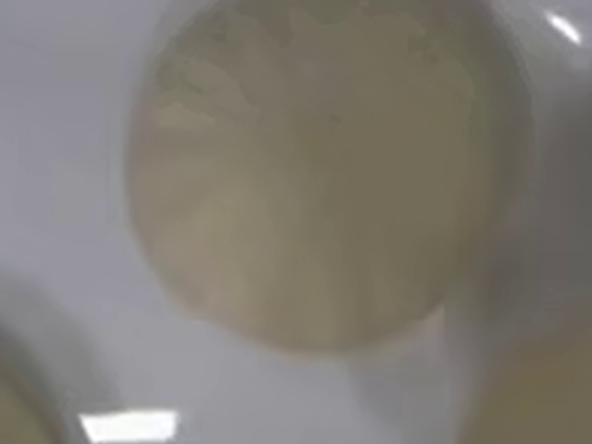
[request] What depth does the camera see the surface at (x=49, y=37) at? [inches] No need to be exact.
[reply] 9
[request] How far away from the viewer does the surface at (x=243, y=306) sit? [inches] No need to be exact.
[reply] 9
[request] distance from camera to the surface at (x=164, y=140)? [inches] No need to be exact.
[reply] 9
